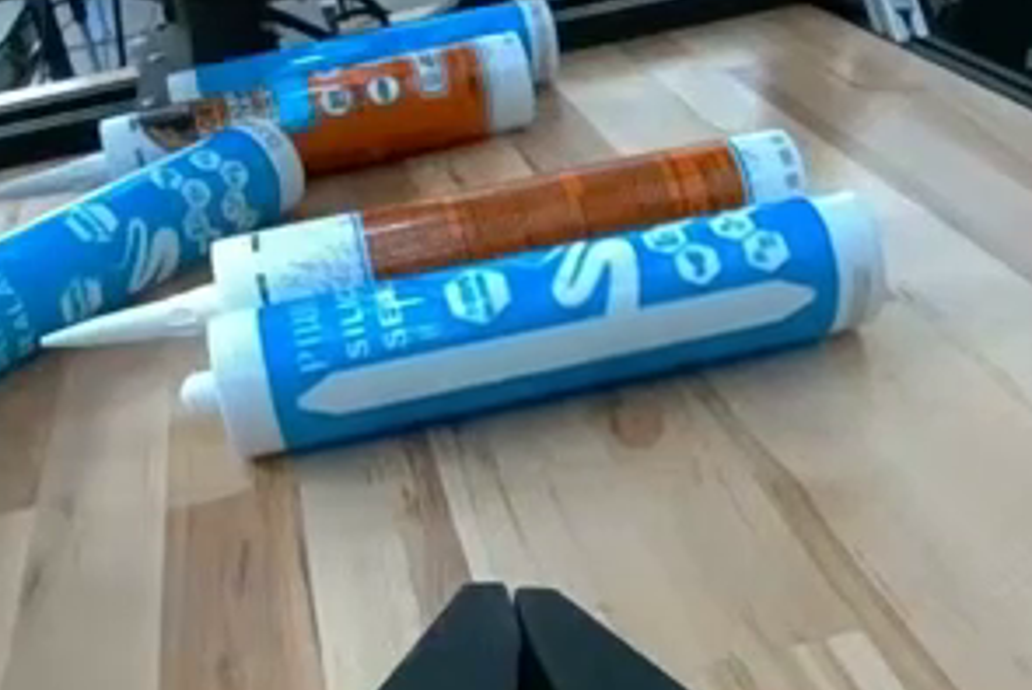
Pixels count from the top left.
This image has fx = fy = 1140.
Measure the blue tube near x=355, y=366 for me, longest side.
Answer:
235 mm
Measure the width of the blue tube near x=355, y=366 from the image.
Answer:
46 mm
